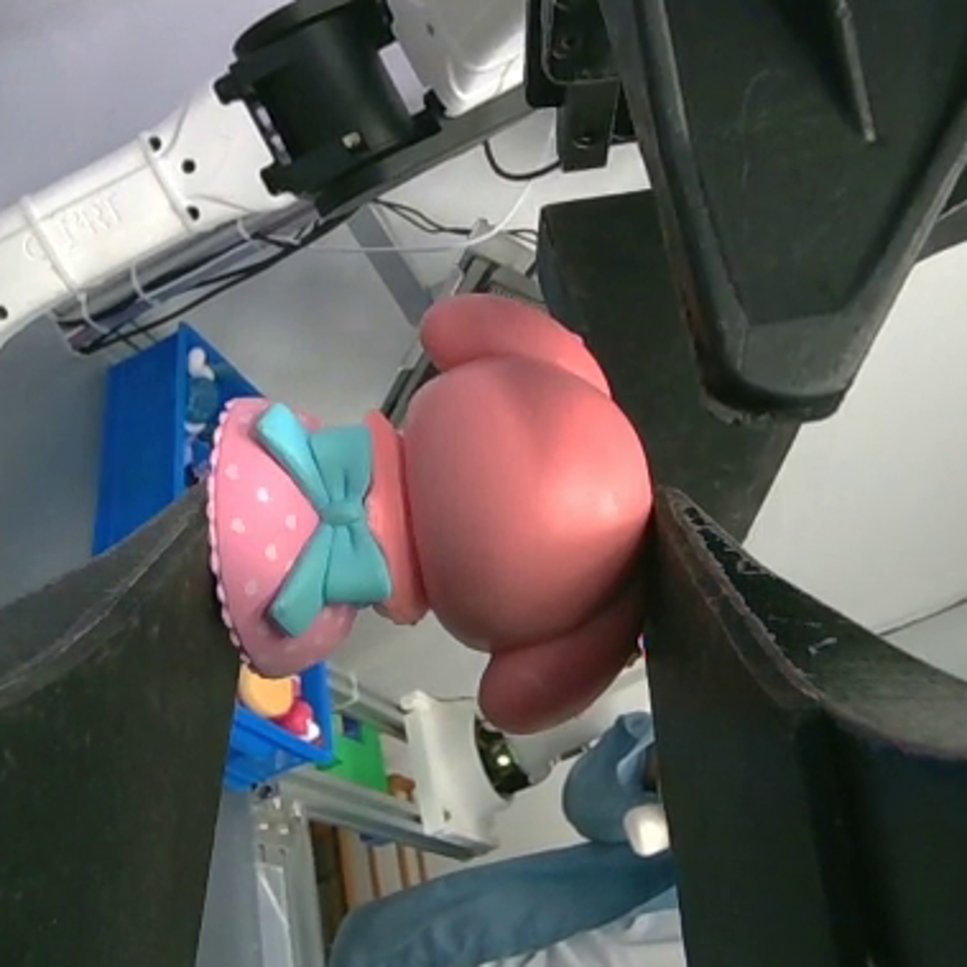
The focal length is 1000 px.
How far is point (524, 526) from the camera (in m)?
0.121
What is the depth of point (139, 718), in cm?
9.3
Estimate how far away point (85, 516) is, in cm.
77.2
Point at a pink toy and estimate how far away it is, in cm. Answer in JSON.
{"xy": [491, 514], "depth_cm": 12.2}
